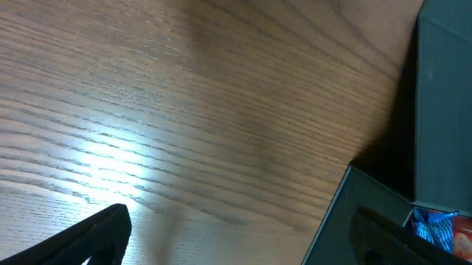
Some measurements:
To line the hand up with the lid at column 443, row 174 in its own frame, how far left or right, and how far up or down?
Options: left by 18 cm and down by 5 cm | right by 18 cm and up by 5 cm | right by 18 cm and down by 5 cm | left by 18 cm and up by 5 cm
right by 18 cm and down by 5 cm
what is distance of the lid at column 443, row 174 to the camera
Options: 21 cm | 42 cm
21 cm
